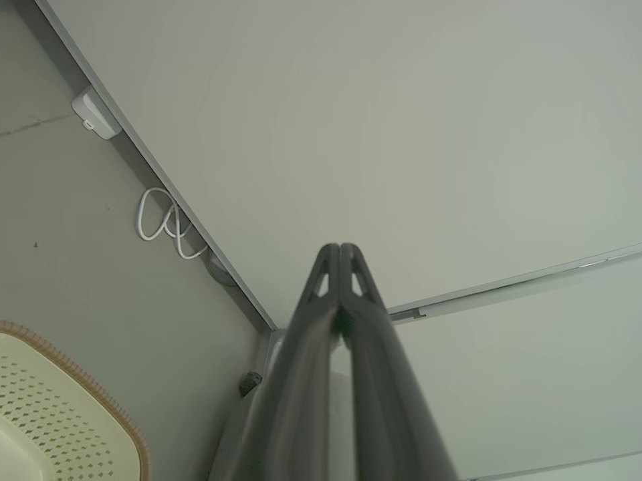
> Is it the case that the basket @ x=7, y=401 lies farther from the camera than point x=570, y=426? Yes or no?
No.
